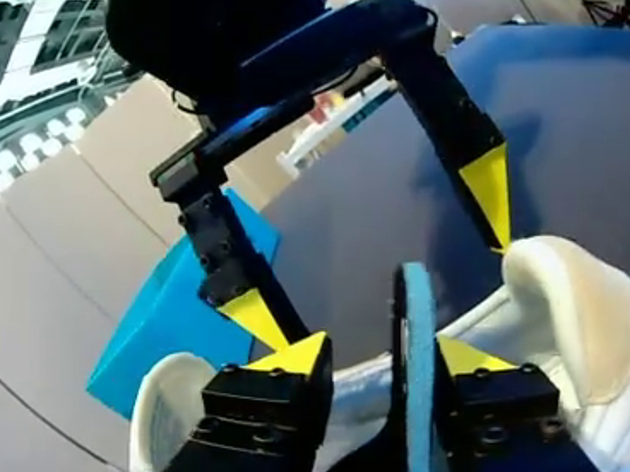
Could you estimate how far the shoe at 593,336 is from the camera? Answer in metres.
The camera is 0.064 metres from the shoe at 593,336.
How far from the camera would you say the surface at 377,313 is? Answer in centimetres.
Its depth is about 32.1 centimetres.
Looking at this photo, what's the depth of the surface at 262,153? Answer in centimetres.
I'd say 263.7 centimetres.
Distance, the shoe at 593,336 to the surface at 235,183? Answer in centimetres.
It comes to 285.6 centimetres.
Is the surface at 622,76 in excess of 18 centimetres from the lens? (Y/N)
Y
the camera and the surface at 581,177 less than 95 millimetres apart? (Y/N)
N
